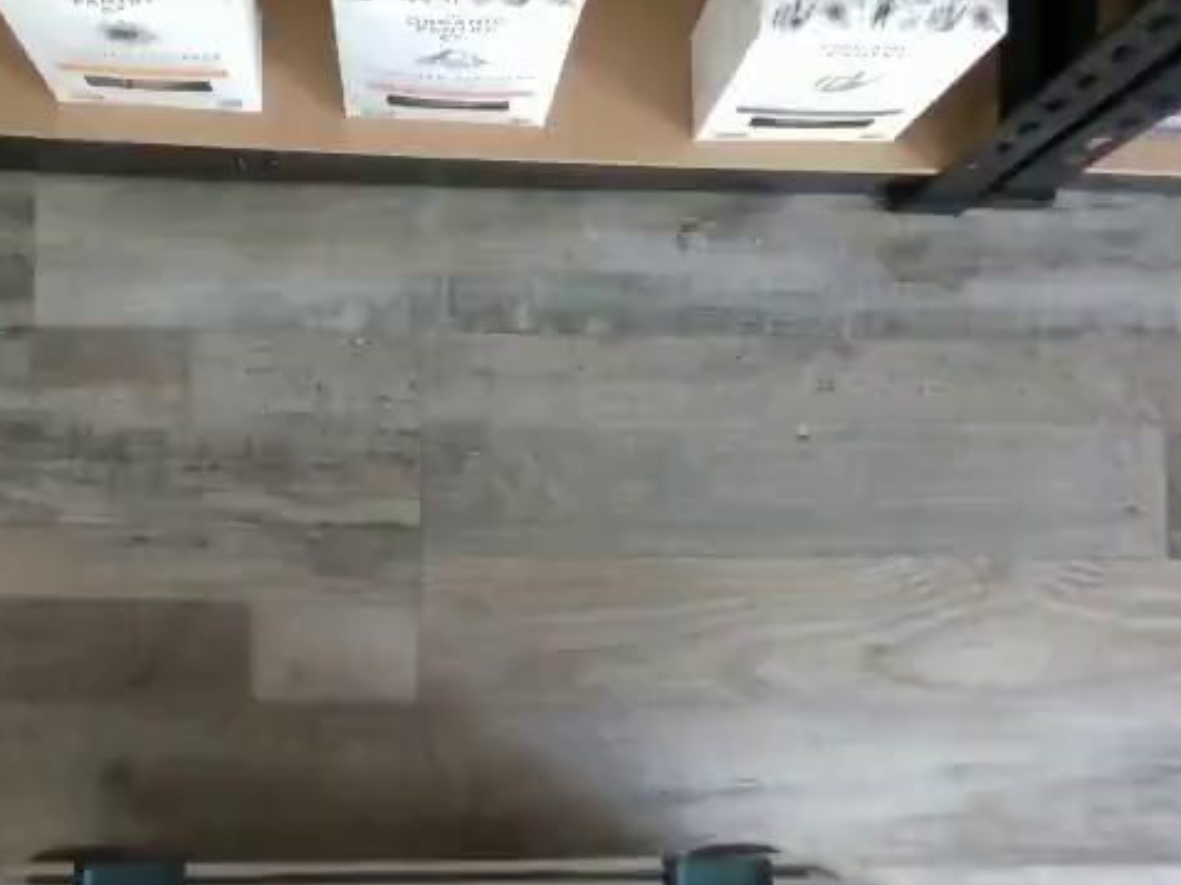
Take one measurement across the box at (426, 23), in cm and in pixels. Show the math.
True span ≈ 11.8 cm
Endpoints: (337, 23), (576, 23)
Span in the image = 576 - 337 = 239 px
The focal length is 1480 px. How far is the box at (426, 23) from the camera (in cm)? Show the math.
Distance = focal length × true span / span in the image = 1480 × 11.8 / 239 = 73.1 cm
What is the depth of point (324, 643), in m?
0.95
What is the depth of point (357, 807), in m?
0.94
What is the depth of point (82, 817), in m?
0.94
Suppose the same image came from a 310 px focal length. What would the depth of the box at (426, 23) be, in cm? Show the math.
Distance = focal length × true span / span in the image = 310 × 11.8 / 239 = 15.3 cm
